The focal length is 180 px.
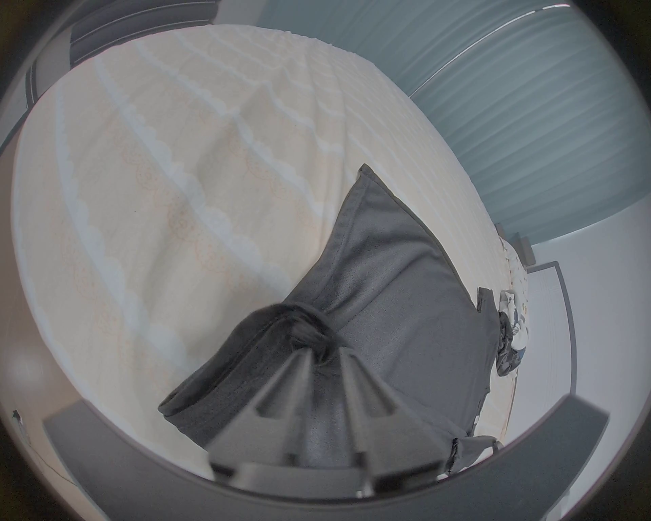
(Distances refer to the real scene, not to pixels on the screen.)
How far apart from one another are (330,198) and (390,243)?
8.3cm

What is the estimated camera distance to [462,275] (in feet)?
1.01

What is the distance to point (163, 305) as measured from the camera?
0.08 metres

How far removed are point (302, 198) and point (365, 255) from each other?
0.250ft

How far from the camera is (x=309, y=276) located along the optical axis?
12.9cm

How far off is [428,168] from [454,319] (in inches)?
13.97

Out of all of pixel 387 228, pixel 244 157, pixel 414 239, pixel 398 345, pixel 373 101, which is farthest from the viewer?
pixel 373 101

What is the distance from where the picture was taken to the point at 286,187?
14.3 centimetres

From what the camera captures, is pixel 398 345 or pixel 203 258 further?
pixel 398 345

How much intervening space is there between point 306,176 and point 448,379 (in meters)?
0.33

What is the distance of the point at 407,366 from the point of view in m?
0.16

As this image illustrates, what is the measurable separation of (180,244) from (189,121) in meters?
0.12

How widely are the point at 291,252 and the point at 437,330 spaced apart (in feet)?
0.72

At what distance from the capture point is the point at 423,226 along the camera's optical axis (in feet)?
0.80

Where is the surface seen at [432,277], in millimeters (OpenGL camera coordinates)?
(152, -24, -224)

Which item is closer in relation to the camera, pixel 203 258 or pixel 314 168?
pixel 203 258

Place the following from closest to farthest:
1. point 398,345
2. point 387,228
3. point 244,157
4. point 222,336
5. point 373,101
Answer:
point 222,336, point 244,157, point 398,345, point 387,228, point 373,101

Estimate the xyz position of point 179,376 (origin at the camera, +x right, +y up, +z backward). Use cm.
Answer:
(-8.4, -6.7, -7.2)

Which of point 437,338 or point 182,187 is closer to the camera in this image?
point 182,187

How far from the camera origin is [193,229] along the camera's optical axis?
0.320 ft

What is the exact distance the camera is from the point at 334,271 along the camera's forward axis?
0.458 feet

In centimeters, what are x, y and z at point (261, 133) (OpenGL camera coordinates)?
(-6.1, 12.3, -14.3)

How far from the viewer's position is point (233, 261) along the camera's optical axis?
108 millimetres
